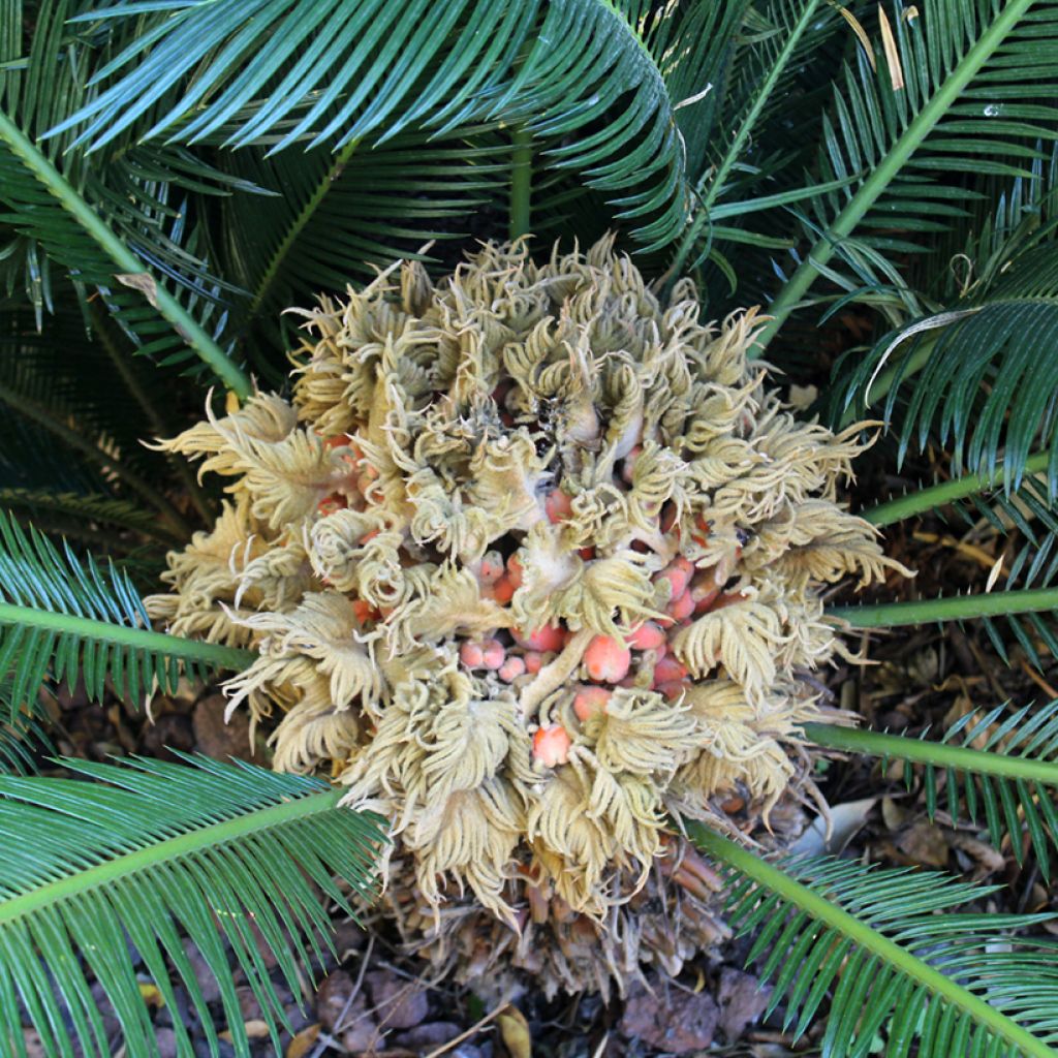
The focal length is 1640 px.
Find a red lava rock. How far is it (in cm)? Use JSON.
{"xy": [740, 1002], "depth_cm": 93.6}
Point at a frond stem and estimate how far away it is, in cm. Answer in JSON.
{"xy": [946, 493], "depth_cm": 86.9}
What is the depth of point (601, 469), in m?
0.796
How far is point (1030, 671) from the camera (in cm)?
98.5
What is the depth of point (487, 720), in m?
0.782
